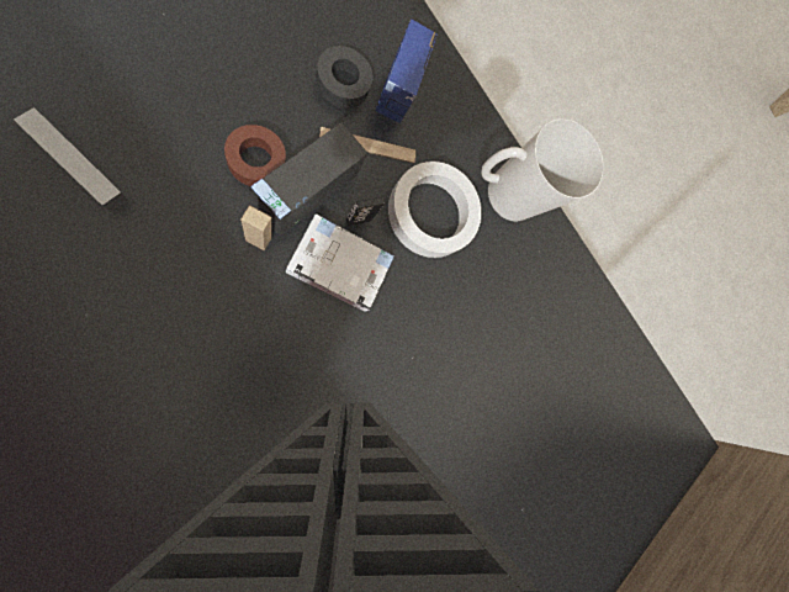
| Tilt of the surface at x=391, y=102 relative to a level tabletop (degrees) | 90 degrees |
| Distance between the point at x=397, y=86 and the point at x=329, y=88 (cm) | 8 cm |
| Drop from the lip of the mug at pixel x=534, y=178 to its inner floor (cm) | 10 cm |
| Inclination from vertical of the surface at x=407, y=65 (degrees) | 90 degrees |
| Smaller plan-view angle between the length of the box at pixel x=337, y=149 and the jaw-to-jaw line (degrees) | 44 degrees |
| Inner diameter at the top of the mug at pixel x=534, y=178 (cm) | 9 cm |
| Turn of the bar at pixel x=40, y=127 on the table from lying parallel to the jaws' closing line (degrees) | 44 degrees |
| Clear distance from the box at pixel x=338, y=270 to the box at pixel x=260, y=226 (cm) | 3 cm |
